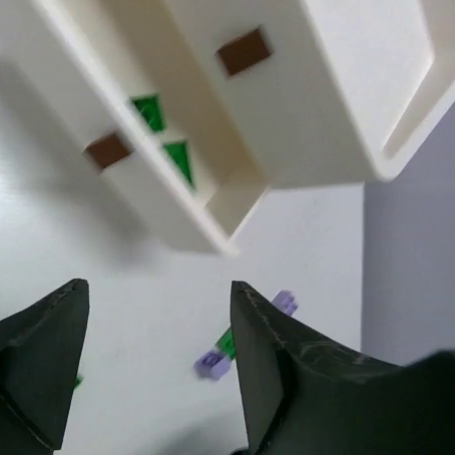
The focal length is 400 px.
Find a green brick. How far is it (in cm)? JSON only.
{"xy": [149, 107], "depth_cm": 33.6}
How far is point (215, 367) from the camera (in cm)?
49.2
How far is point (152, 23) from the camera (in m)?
0.34
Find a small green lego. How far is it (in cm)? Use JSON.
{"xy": [224, 345], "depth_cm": 53.4}
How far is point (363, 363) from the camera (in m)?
0.07
